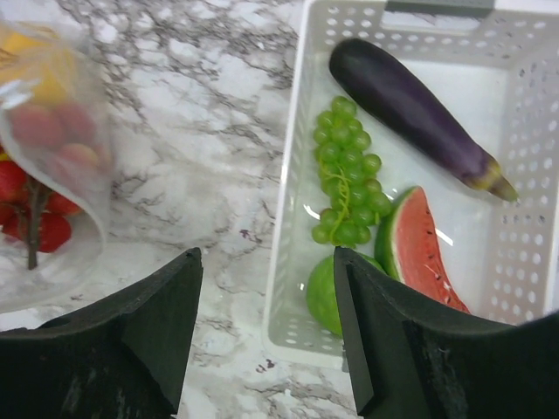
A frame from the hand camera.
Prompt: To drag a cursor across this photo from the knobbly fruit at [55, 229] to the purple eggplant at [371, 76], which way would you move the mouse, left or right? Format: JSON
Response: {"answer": "right"}

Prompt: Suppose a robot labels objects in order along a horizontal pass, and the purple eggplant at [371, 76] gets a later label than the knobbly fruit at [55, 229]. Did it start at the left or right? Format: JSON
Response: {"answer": "left"}

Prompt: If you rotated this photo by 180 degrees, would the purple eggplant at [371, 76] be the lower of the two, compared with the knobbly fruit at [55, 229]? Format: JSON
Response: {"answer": "yes"}

